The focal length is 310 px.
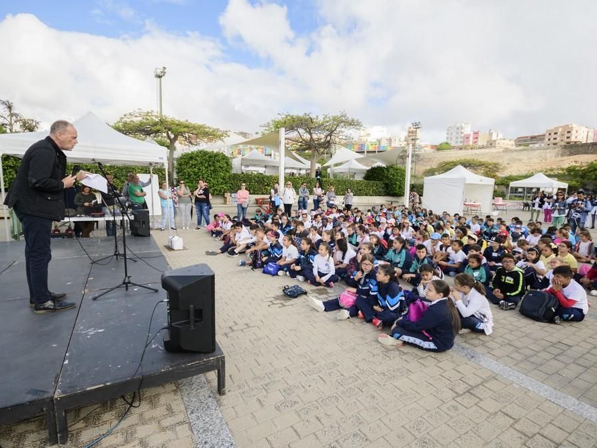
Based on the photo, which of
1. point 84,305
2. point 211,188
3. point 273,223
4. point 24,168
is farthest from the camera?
point 211,188

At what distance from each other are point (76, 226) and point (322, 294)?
7.64 metres

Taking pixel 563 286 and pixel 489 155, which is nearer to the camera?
pixel 563 286

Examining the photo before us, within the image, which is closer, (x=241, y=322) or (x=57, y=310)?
(x=57, y=310)

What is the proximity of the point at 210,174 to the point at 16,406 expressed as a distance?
575 inches

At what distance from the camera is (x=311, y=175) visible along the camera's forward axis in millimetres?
23603

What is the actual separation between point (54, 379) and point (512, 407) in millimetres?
3627

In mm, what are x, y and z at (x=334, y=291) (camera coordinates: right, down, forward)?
(662, 1223, 5686)

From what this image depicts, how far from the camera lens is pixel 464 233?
316 inches

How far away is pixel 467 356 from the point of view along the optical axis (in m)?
3.49

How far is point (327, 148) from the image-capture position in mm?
24234

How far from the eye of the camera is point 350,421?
2.49 meters

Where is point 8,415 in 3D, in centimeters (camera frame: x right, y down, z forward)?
(-182, 120, 197)

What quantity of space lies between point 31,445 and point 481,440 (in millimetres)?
3242

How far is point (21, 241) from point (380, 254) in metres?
8.13

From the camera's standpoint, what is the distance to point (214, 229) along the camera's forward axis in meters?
10.4

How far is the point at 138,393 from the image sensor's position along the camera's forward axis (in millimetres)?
2751

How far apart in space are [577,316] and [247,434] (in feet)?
15.8

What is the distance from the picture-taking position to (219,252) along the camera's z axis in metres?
8.28

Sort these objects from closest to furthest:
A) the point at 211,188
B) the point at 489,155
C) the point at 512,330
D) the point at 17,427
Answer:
the point at 17,427 < the point at 512,330 < the point at 211,188 < the point at 489,155

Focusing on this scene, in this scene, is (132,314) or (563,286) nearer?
(132,314)

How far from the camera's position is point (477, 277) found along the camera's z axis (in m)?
5.55

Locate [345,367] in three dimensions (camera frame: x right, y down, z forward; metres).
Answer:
(0.49, 1.49, 3.23)
